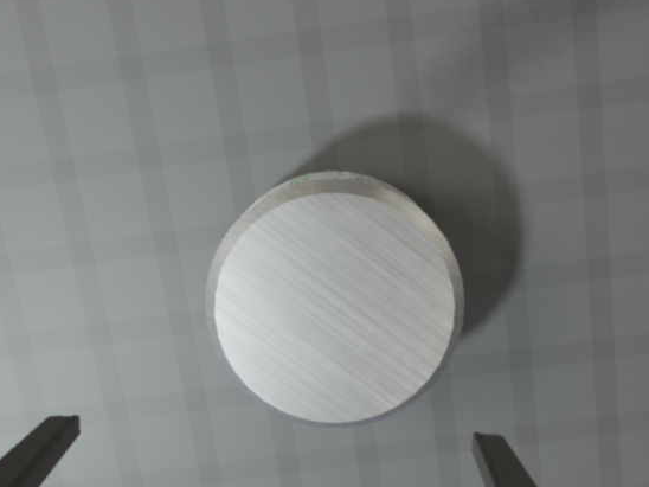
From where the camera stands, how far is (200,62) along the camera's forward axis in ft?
0.722

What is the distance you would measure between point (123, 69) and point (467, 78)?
12.1 centimetres

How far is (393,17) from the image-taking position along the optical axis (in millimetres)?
216

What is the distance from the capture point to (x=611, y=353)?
0.784 ft

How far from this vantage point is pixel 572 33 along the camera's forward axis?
0.709 feet

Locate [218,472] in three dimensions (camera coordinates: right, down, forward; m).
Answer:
(-0.043, 0.092, 0.251)

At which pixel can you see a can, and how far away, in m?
(334, 300), 0.200 m

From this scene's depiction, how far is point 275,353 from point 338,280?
3.2 centimetres

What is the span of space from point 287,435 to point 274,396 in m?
0.048

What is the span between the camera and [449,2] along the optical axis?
21.5 centimetres

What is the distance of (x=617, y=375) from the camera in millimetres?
241

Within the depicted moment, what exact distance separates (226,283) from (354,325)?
43 millimetres

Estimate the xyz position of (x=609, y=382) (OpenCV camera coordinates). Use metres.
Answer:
(0.110, 0.054, 0.241)

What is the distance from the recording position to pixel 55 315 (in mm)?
239

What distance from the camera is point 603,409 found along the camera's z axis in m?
0.244
